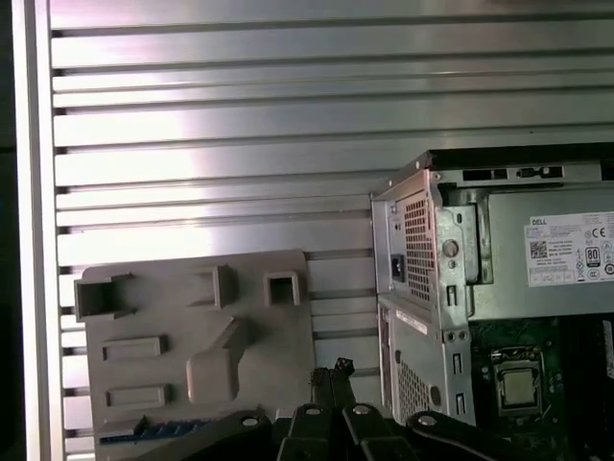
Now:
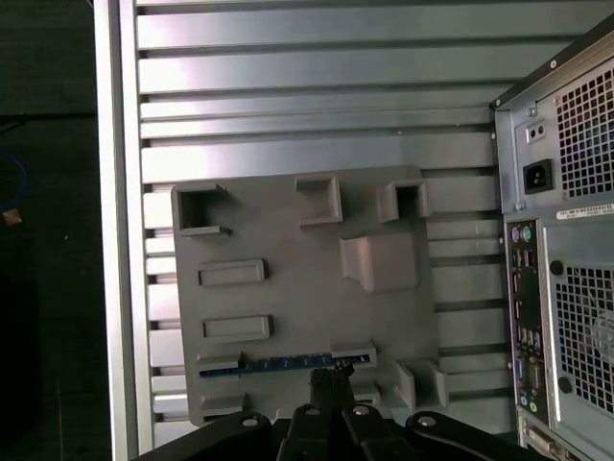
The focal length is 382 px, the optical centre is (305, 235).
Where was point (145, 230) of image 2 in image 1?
[60, 308]
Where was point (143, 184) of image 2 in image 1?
[59, 267]
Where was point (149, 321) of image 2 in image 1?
[63, 388]
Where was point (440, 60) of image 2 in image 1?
[326, 153]
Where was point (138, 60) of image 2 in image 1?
[55, 156]
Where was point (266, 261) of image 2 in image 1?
[165, 337]
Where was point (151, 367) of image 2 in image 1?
[64, 430]
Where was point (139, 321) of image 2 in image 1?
[54, 388]
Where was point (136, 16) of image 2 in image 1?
[54, 116]
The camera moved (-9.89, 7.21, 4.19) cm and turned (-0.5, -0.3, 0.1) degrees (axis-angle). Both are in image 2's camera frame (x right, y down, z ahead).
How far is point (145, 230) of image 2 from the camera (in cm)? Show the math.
In image 1: (60, 308)
Lens distortion: small
Without the rotation = (60, 308) rotated by (0.5, 0.3, -0.1) degrees = (63, 305)
Parallax in x = 63 - 145 = -82 px
Pixels from centre = 63 - 305 = -242 px
Depth = (focal length * move right - pixels from centre * move ahead) / parallax = (382 * (-9.89) - (-242) * 4.19) / (-82) = (-3777.98 - (-1013.98)) / (-82) = -2764 / (-82) = 33.7 cm
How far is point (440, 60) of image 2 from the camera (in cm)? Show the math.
In image 1: (326, 153)
Lens distortion: small
Without the rotation = (326, 153) rotated by (0.5, 0.3, -0.1) degrees = (328, 149)
Parallax in x = 328 - 440 = -112 px
Pixels from centre = 328 - 305 = 23 px
Depth = (focal length * move right - pixels from centre * move ahead) / parallax = (382 * (-9.89) - 23 * 4.19) / (-112) = (-3777.98 - 96.37) / (-112) = -3874.35 / (-112) = 34.6 cm
